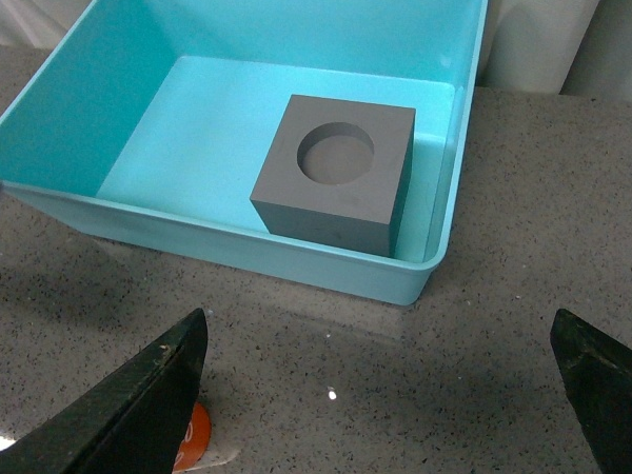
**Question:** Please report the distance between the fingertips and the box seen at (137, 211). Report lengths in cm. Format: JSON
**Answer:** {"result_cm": 19.6}

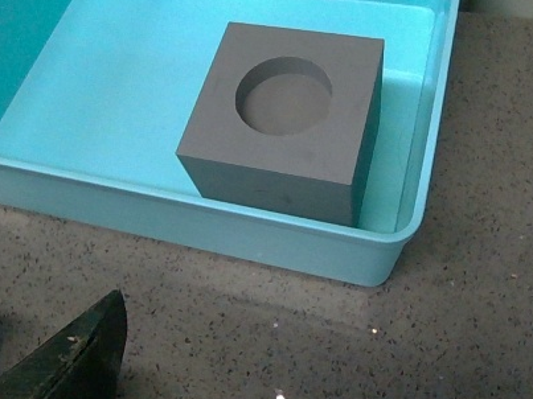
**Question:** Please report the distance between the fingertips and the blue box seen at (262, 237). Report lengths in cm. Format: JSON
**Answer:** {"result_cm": 15.7}

